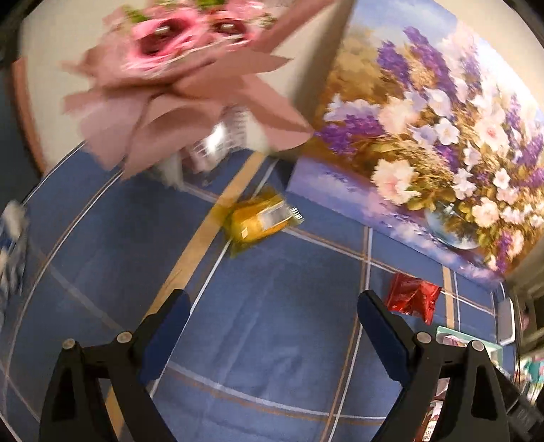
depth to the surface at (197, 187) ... 32.6 centimetres.
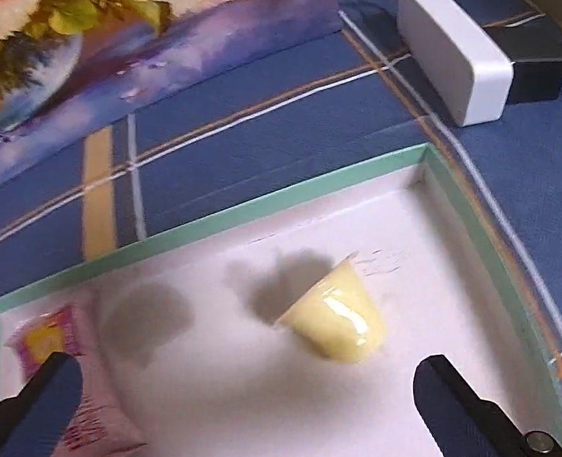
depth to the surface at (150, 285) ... 22.0 centimetres.
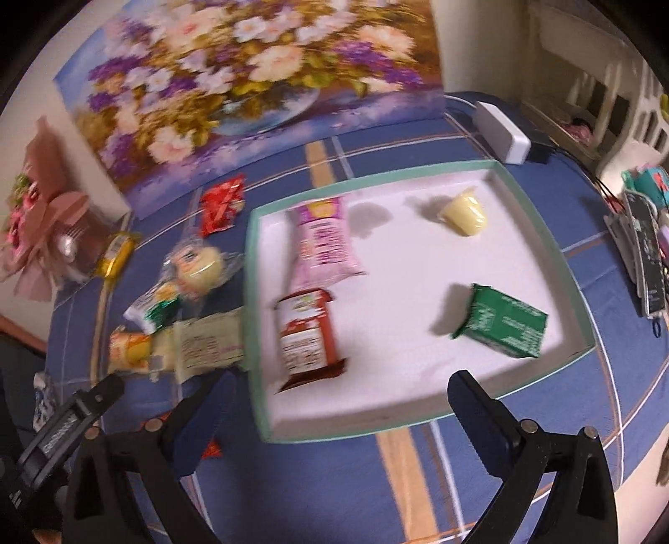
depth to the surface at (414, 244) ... 23.7 centimetres.
